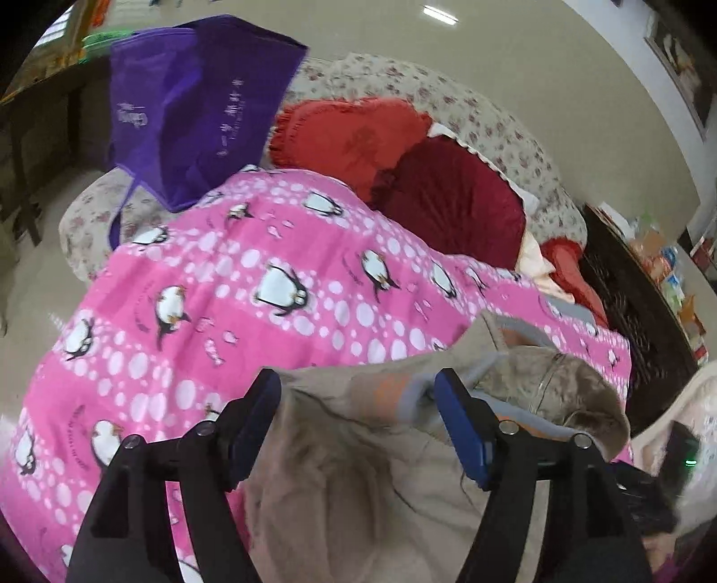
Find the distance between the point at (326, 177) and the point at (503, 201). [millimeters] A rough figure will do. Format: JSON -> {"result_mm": 487}
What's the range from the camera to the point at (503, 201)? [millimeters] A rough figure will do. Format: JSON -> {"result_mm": 625}
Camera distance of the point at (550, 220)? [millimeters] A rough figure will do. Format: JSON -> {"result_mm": 784}
